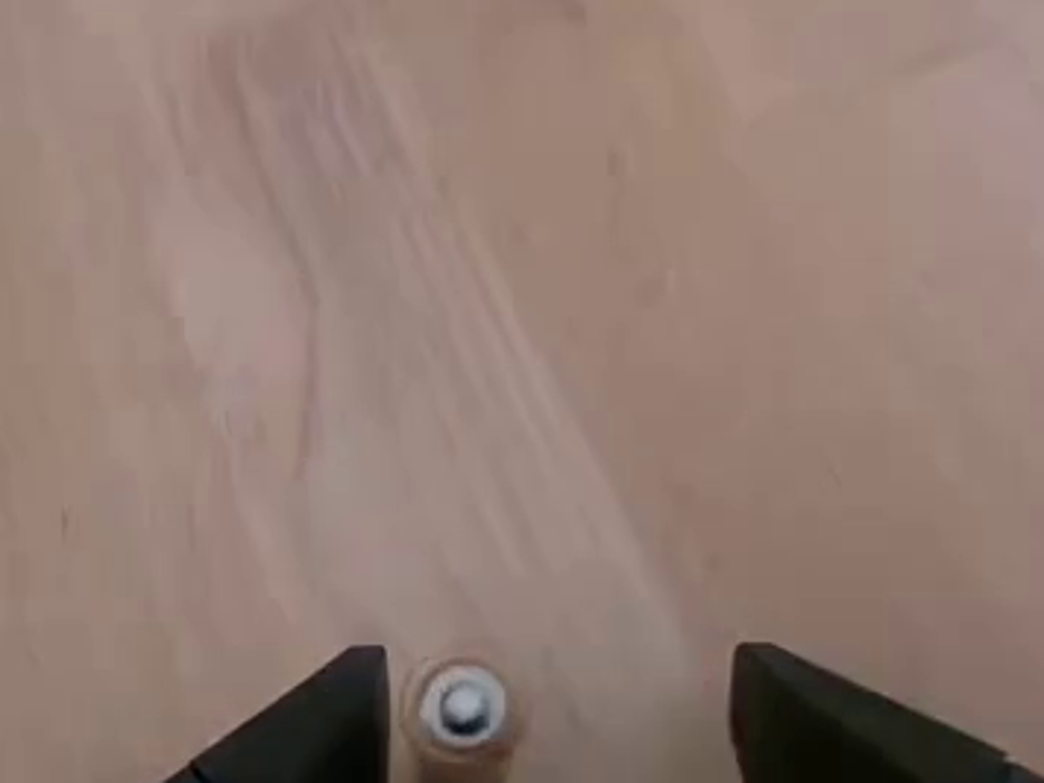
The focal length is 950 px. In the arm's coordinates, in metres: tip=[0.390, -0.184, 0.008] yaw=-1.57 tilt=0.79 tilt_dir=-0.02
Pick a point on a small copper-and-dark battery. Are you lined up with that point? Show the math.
Small copper-and-dark battery: at (461, 725)
Where the gripper would land if lowered straight down: (554, 705)
Error right in the image ≈ -0.011 m
Error up in the image ≈ -0.004 m
Image right, in the arm's axes = (cos(yaw), sin(yaw)) = (cos(-1.57), sin(-1.57)) = (0.001, -1.000)
Image up, in the arm's axes = (-sin(yaw), cos(yaw)) = (1.000, 0.001)
Move = error right × image right + error up × image up = -0.011 × (0.001, -1.000) + (-0.004) × (1.000, 0.001) = (-0.004, 0.011) m
New position = tip + move = (0.390, -0.184) + (-0.004, 0.011) = (0.386, -0.173) m
Distance to move = √((-0.004)² + 0.011²) = 0.012 m
Lined up (within 0.02 m)? 0.012 < 0.02, so yes
